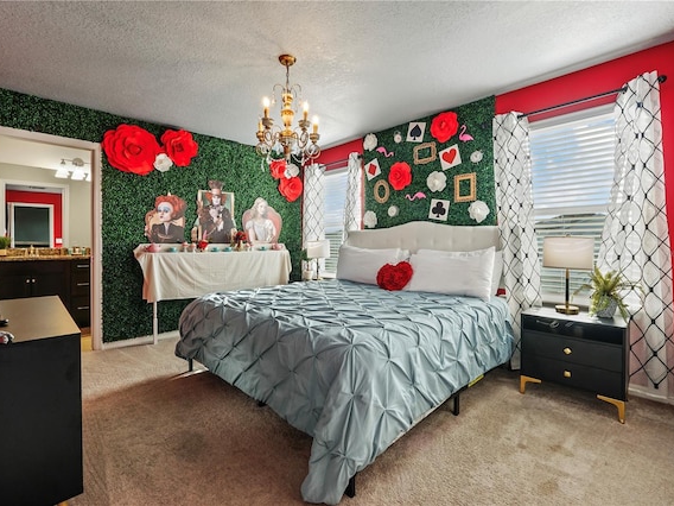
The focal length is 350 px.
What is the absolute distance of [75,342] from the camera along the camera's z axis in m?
1.31

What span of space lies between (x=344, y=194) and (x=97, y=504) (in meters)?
4.17

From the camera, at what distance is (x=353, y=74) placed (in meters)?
2.89

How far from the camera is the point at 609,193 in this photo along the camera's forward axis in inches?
109

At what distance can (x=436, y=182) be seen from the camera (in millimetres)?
3829

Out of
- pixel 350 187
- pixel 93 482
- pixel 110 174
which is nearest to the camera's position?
pixel 93 482

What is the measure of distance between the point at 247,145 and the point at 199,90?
5.76ft

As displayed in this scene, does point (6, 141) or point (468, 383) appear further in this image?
point (6, 141)

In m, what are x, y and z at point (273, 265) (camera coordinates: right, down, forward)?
(-0.88, 0.17, 4.79)

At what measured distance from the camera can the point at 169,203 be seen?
417cm

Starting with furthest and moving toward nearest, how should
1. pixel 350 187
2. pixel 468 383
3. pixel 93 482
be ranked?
pixel 350 187 → pixel 468 383 → pixel 93 482

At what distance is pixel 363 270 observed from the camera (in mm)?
3694

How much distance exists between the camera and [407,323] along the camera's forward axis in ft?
6.46

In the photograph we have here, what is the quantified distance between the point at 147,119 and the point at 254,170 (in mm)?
1494

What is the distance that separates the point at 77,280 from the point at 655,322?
6075 millimetres

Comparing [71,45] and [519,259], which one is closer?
[71,45]

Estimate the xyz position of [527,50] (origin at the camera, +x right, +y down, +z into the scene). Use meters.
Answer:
(1.38, -1.47, 2.58)

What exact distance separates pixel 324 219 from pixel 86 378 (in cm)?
343

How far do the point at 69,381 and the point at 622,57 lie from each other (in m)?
3.98

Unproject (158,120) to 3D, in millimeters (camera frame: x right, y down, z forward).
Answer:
(-2046, -1513, 3926)

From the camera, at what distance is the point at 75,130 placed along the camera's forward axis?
11.4ft

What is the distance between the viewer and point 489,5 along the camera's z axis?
2.09m

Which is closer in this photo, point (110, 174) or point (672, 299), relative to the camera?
point (672, 299)
